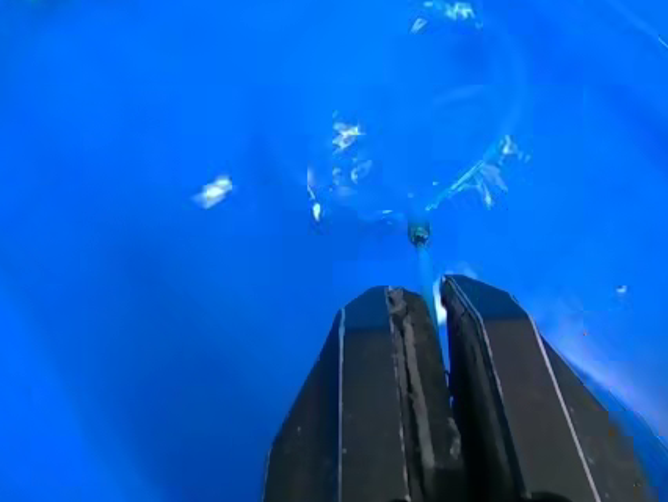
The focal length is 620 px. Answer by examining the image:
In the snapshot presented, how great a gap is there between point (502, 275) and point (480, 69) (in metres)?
0.054

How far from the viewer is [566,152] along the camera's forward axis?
0.144 meters

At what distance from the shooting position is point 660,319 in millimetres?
130

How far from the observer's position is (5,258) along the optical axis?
156mm

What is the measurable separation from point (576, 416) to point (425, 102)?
0.349 ft

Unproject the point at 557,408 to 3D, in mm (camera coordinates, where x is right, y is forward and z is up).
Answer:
(23, 61, -16)

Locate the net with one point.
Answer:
[406,143]

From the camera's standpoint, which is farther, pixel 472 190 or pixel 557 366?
pixel 472 190

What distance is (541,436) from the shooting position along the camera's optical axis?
0.192 ft

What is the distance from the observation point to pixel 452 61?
0.511 feet

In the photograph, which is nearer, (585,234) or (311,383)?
(311,383)

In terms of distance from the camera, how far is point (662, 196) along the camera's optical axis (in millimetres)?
138

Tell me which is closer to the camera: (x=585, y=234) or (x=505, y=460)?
(x=505, y=460)

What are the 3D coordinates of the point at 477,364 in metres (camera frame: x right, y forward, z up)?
(0.016, 0.069, -0.013)

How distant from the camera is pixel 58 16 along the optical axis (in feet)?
0.598

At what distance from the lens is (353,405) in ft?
0.208

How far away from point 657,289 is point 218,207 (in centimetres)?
10.4
